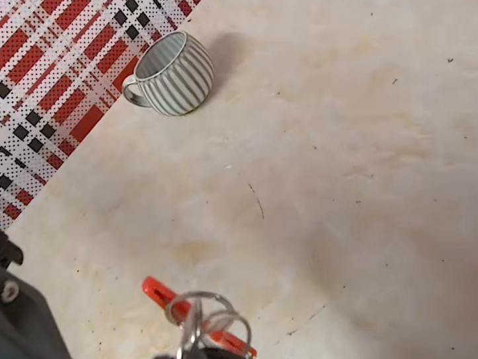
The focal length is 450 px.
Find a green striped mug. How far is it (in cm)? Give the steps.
Location: (170, 71)
Edges: (152, 110), (199, 41)
Size in pixels = sqrt((199 - 152)^2 + (110 - 41)^2) = 83 px
True size: about 10.4 cm
Depth = focal length * true size / size in pixels = 450 * 10.4 / 83 = 56.4 cm
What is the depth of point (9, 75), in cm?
72.9
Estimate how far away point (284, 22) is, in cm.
59.7
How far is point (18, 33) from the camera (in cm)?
71.9
